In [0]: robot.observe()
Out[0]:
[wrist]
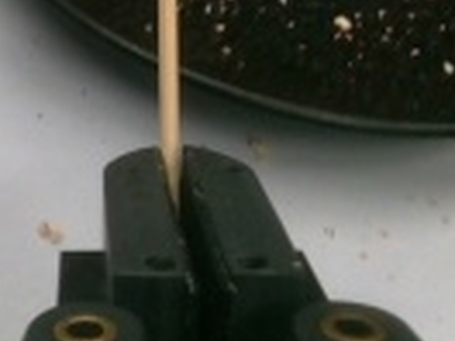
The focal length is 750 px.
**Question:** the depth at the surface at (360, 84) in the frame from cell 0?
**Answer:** 18.6 cm

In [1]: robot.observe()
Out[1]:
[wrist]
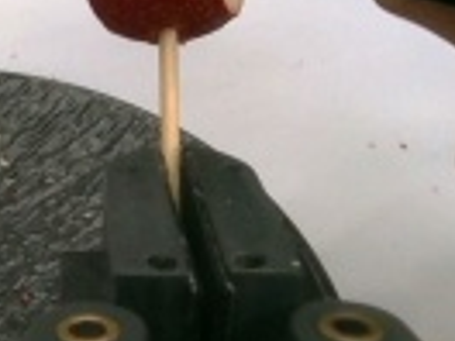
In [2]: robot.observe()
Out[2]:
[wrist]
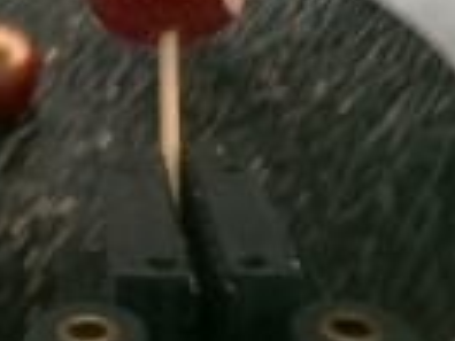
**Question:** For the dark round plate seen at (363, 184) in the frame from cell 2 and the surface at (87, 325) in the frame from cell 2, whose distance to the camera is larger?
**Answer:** the dark round plate seen at (363, 184) in the frame from cell 2

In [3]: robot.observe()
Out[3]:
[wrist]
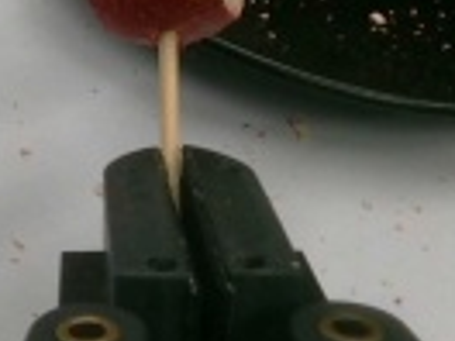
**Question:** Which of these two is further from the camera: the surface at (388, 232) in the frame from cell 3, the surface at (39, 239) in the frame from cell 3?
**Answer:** the surface at (388, 232) in the frame from cell 3

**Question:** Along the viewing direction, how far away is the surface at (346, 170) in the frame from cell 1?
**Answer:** 31.1 cm

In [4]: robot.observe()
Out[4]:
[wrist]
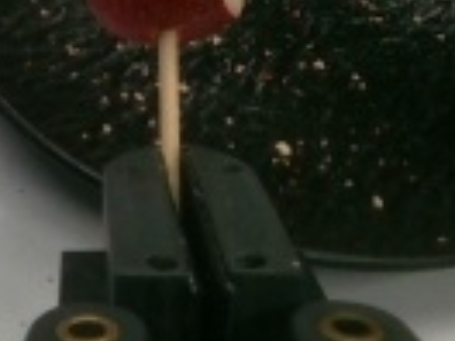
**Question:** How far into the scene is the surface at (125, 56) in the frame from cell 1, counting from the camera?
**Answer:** 33.0 cm

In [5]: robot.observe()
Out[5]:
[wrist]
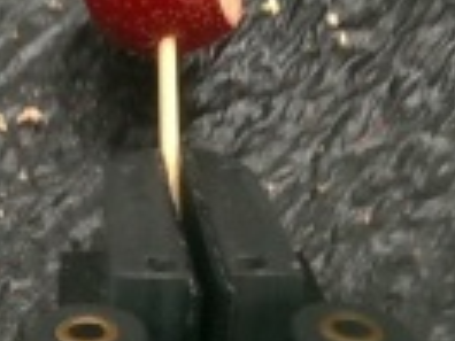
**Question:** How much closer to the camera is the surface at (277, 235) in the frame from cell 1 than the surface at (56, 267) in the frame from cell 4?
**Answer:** 9.8 cm

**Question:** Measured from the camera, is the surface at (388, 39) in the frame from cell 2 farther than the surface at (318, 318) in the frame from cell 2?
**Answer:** yes

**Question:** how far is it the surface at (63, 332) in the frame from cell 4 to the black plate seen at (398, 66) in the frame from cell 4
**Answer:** 20.8 cm

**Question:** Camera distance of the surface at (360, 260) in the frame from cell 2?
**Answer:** 20.9 cm

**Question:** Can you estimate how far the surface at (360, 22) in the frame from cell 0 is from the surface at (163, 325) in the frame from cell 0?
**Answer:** 15.1 cm

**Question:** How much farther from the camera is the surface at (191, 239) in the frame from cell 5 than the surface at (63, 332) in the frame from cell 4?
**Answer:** 2.3 cm

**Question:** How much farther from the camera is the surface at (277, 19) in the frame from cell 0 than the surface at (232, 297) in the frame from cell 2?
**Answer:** 13.2 cm

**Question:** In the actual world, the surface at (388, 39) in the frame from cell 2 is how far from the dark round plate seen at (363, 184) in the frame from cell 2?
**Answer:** 6.8 cm

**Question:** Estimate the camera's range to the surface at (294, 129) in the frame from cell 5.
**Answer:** 13.8 cm

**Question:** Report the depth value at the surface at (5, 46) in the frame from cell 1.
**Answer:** 31.2 cm

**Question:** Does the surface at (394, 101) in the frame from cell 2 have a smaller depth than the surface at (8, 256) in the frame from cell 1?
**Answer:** no

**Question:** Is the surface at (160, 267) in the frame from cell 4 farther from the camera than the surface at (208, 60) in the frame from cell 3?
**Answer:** no

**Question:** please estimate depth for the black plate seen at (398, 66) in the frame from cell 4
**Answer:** 25.9 cm

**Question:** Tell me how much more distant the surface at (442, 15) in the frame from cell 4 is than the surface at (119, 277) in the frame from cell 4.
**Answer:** 20.6 cm

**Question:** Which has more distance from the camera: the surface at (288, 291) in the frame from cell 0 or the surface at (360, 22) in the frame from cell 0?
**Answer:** the surface at (360, 22) in the frame from cell 0

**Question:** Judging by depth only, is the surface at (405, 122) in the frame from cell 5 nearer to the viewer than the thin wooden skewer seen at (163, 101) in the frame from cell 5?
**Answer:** no

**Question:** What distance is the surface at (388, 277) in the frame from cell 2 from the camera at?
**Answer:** 20.4 cm

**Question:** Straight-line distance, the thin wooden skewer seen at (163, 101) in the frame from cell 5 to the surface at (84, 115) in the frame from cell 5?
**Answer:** 2.8 cm

